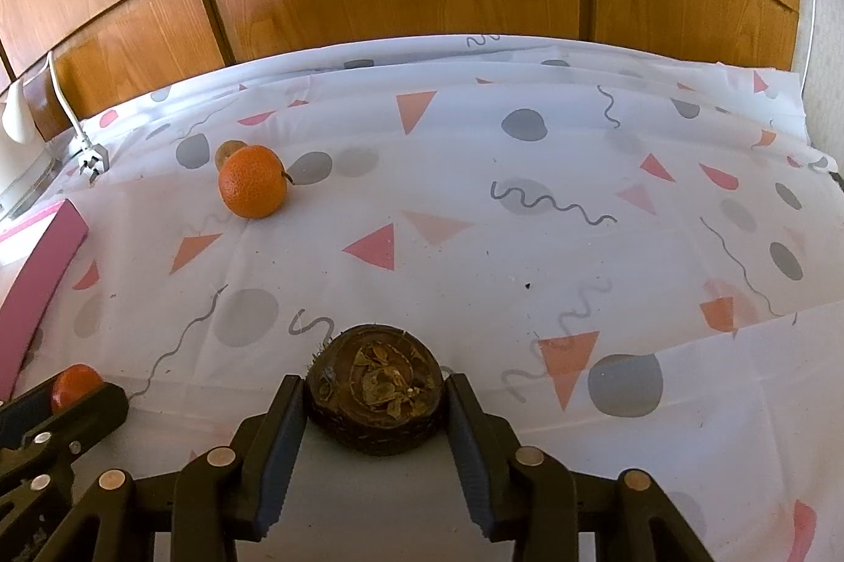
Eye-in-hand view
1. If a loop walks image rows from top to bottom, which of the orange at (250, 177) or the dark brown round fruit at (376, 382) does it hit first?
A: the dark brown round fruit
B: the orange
B
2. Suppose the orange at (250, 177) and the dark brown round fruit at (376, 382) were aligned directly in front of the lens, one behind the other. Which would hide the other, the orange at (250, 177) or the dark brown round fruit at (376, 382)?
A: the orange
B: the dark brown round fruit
B
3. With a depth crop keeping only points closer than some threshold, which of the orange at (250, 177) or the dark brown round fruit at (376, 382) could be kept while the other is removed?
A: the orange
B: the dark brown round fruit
B
